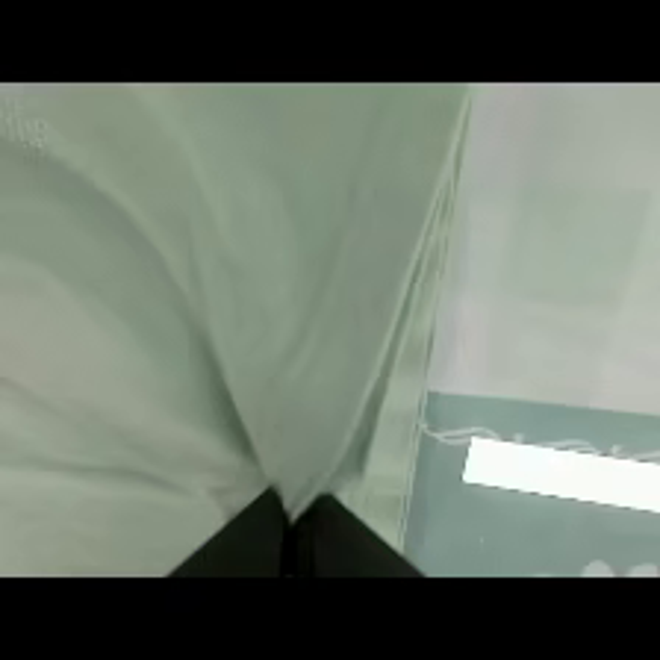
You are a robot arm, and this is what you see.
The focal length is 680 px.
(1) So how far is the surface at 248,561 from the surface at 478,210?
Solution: Roughly 14.6 cm in a straight line.
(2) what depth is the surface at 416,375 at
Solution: That's 26.0 cm.
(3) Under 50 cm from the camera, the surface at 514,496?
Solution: Yes
